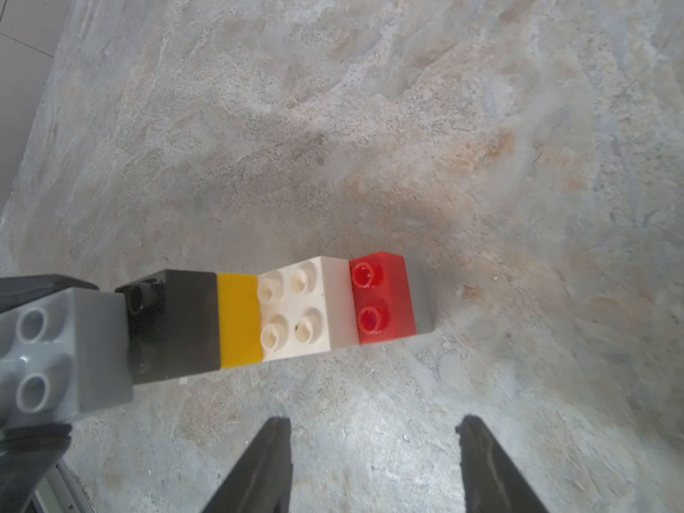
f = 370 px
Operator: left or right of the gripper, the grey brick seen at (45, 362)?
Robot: Left
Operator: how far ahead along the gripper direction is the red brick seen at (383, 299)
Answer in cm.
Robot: Around 6cm
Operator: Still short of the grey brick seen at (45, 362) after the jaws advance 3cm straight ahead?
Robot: No
